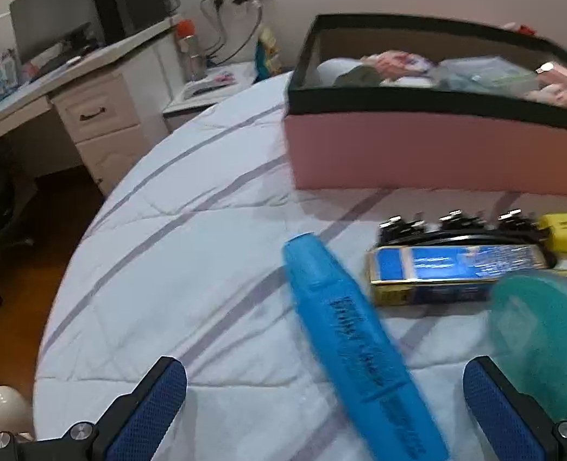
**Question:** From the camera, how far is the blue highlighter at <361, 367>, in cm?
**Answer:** 9.7

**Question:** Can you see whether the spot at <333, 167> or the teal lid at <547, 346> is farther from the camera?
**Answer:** spot at <333, 167>

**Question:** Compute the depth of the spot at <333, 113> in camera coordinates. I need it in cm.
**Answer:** 15.2

